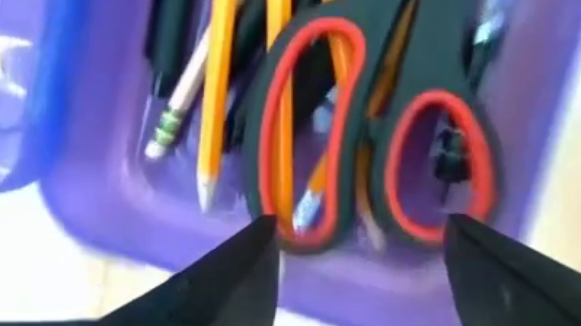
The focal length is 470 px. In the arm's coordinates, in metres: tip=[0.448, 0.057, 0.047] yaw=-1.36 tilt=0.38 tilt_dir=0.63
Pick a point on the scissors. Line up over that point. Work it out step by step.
Scissors: pixel (380, 137)
Going straight down, the gripper lands at: (373, 221)
Offset right in the image ≈ 0.003 m
Offset up in the image ≈ 0.024 m
Image right, in the arm's axes = (cos(yaw), sin(yaw)) = (cos(-1.36), sin(-1.36)) = (0.209, -0.978)
Image up, in the arm's axes = (-sin(yaw), cos(yaw)) = (0.978, 0.209)
Move = offset right × image right + offset up × image up = 0.003 × (0.209, -0.978) + 0.024 × (0.978, 0.209) = (0.024, 0.002) m
Target = tip + move = (0.448, 0.057) + (0.024, 0.002) = (0.472, 0.059) m
Length of the move = √(0.024² + 0.002²) = 0.024 m
Lined up before moving (within 0.02 m)? 0.024 ≥ 0.02, so no
